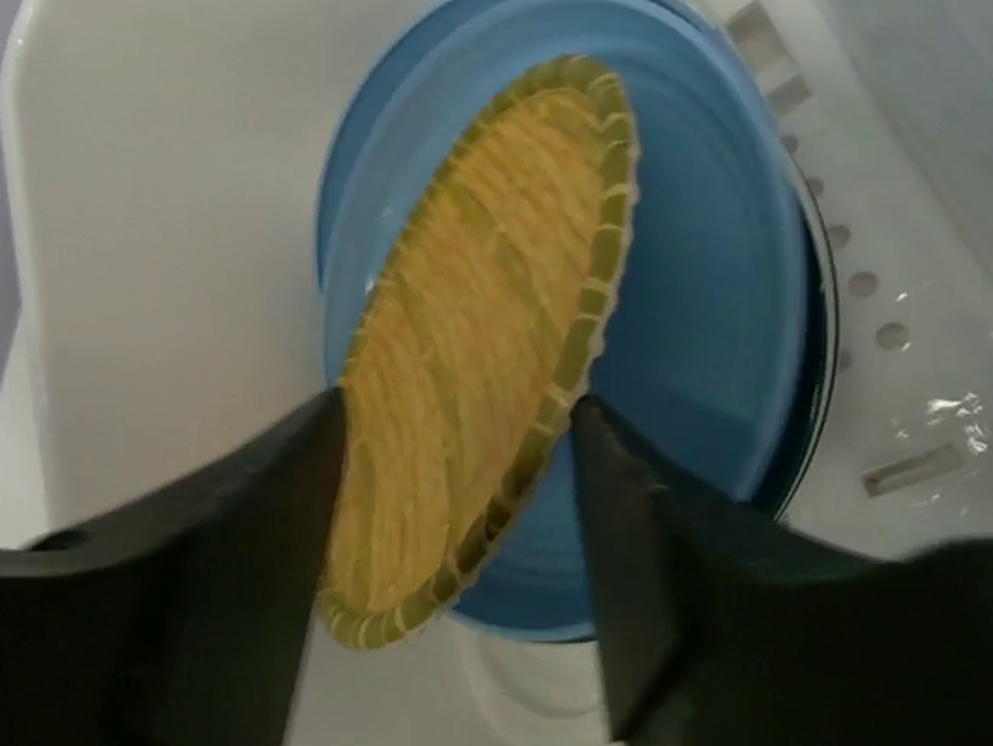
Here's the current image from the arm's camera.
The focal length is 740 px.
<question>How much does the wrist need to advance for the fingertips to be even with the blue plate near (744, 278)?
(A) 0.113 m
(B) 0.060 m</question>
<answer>(B)</answer>
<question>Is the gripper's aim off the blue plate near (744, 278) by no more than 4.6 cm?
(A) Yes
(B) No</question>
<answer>(B)</answer>
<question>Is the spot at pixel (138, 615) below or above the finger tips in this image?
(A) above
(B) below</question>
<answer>(B)</answer>
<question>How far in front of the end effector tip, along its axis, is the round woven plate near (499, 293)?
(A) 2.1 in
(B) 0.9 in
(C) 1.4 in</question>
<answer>(A)</answer>
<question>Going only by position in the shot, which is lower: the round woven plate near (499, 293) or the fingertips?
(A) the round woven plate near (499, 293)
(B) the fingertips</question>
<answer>(B)</answer>
